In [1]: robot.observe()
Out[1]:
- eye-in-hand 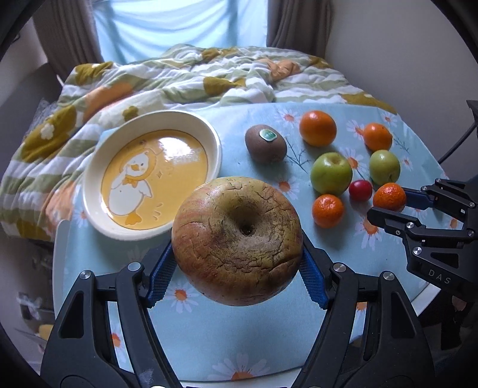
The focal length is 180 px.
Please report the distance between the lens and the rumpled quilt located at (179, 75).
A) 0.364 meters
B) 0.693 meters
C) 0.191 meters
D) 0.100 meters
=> B)
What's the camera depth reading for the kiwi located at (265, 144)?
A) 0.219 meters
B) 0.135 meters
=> A)
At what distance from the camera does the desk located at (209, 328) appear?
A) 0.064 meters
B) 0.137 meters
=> B)
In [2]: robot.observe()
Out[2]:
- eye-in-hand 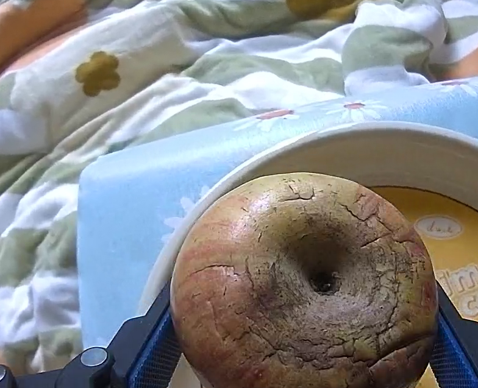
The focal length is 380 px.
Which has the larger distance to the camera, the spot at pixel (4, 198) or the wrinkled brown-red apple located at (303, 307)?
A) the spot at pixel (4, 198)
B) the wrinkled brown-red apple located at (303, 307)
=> A)
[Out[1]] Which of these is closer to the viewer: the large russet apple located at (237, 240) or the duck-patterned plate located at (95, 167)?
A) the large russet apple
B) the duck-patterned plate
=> A)
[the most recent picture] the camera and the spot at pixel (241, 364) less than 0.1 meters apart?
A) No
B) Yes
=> B)
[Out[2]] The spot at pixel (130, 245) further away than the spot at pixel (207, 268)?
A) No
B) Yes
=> B)
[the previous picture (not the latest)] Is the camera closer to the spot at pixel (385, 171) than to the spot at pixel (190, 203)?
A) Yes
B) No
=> B)
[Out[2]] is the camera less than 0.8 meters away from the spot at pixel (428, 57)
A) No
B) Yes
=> B)
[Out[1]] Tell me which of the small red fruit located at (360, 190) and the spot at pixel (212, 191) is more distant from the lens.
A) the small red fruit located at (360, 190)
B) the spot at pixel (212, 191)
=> A)
